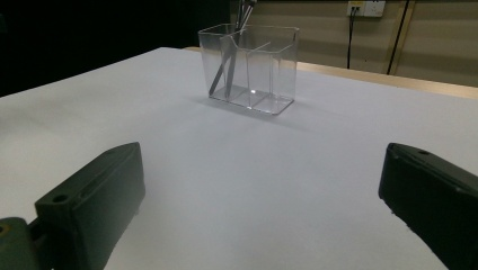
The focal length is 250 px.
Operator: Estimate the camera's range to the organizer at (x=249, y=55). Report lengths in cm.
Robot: 30.2 centimeters from the camera.
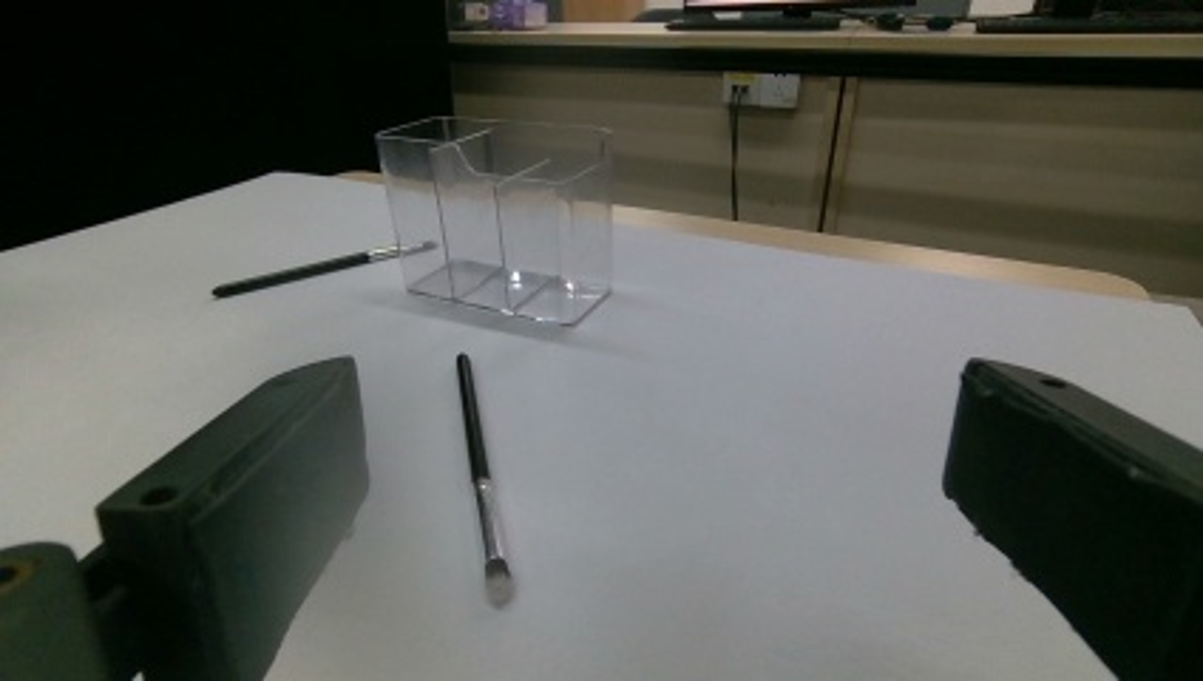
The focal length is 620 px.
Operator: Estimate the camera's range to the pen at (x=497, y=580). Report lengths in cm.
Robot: 20.1 centimeters from the camera.
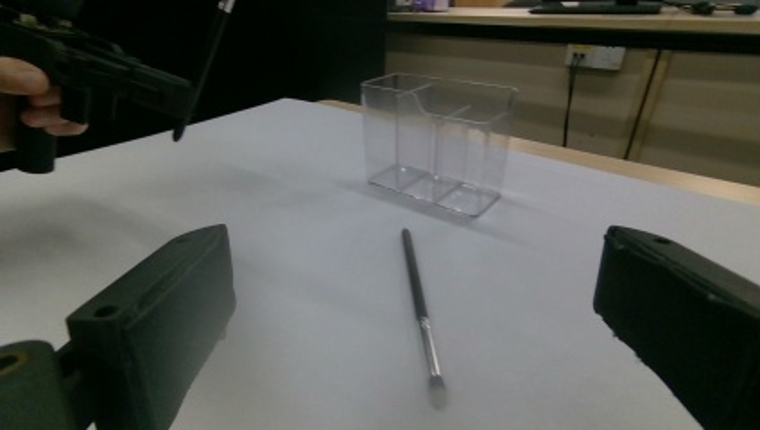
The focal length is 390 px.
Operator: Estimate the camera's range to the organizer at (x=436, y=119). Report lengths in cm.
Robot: 31.7 centimeters from the camera.
